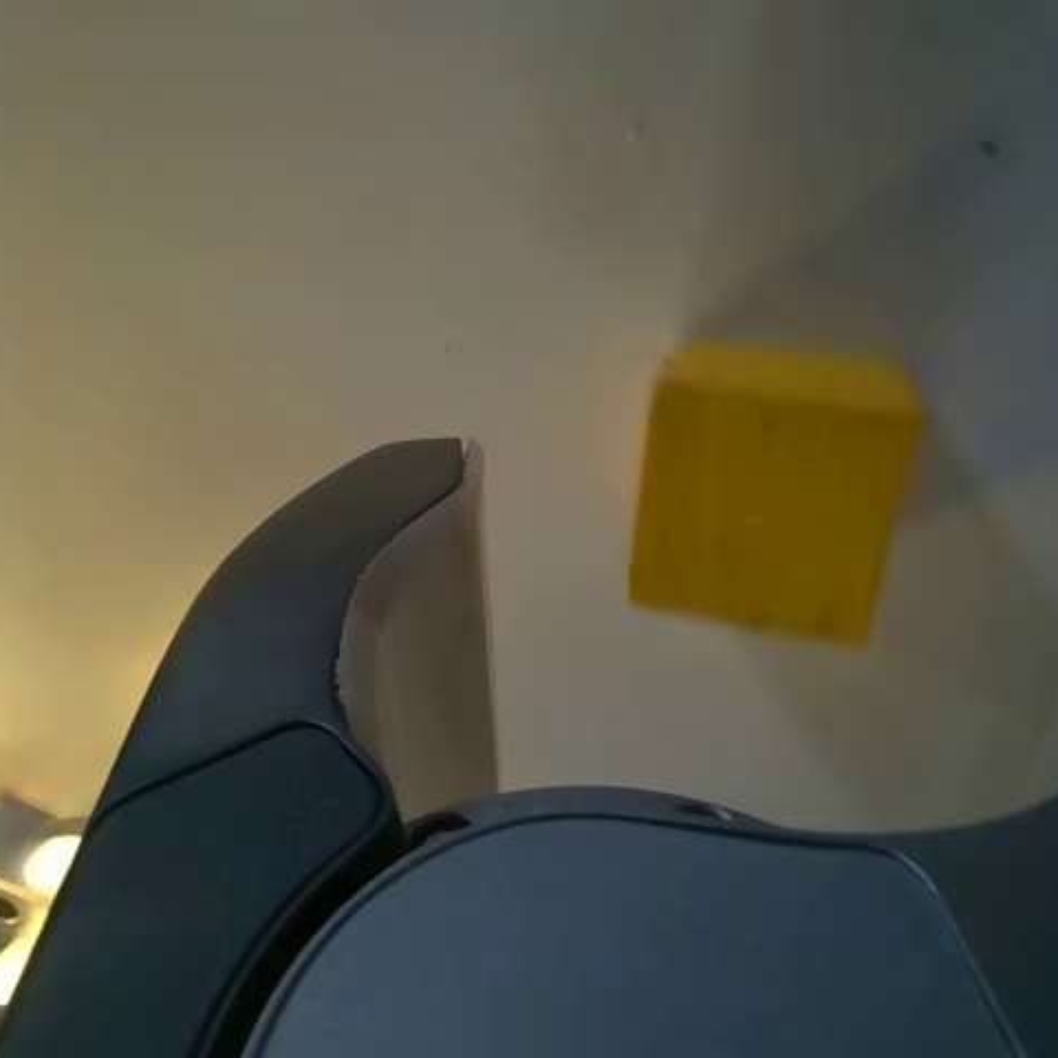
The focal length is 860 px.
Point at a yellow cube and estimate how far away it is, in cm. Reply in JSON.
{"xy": [776, 463], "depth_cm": 13.3}
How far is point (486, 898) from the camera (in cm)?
5.7
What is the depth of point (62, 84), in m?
0.192
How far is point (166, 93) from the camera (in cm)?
18.5
